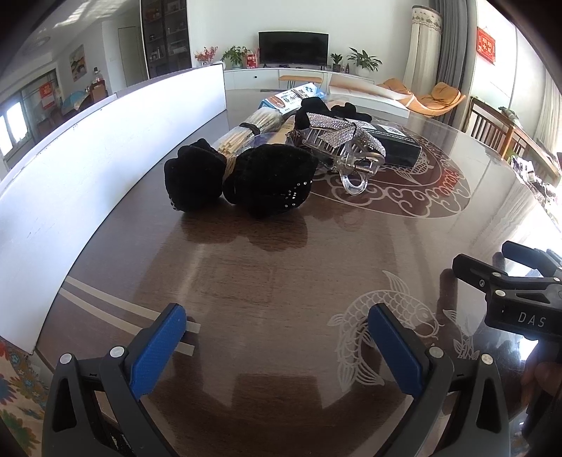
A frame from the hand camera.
**Find the distance between the spot at pixel (247, 226) and the camera. In cm, please. Round it.**
The z-distance from the camera to the spot at pixel (247, 226) is 15 cm.

**Tell me whether the spot at pixel (290, 321) is closer to the camera than the spot at pixel (128, 211). Yes or no?**
Yes

**whats closer to the camera the spot at pixel (138, 124) or the spot at pixel (247, 278)**
The nearer to the camera, of the spot at pixel (138, 124) and the spot at pixel (247, 278), is the spot at pixel (247, 278).

**Which of these is closer to the viewer: the spot at pixel (448, 277) or the spot at pixel (437, 345)?**
Comparing the spot at pixel (448, 277) with the spot at pixel (437, 345), the nearer to the camera is the spot at pixel (437, 345).

